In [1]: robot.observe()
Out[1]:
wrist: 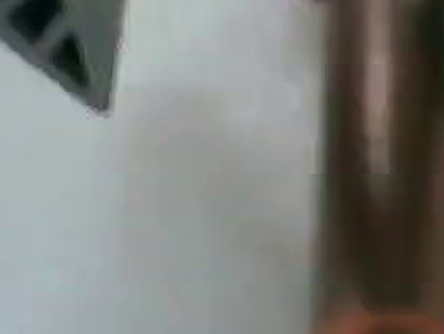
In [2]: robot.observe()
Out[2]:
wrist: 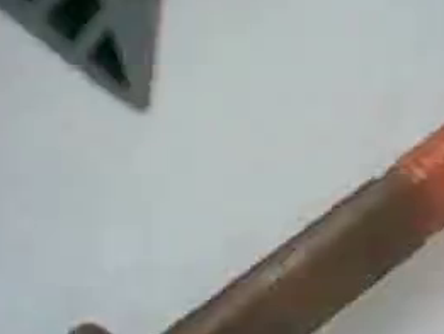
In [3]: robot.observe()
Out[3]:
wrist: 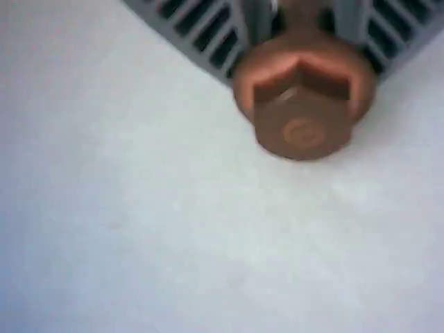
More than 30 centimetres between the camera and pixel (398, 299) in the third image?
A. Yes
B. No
B. No

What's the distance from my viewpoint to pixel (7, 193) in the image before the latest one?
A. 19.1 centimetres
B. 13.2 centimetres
A. 19.1 centimetres

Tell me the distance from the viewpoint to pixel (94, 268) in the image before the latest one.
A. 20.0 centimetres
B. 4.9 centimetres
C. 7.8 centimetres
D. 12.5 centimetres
A. 20.0 centimetres

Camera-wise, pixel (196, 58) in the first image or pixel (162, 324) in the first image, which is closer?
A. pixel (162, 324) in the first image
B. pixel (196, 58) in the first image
B. pixel (196, 58) in the first image

